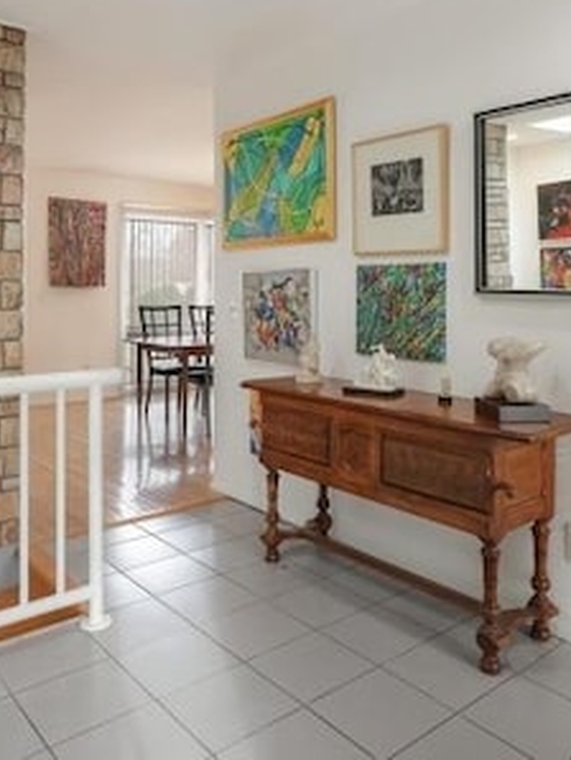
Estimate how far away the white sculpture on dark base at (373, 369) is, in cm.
271.7
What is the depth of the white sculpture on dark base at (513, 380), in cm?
225.0
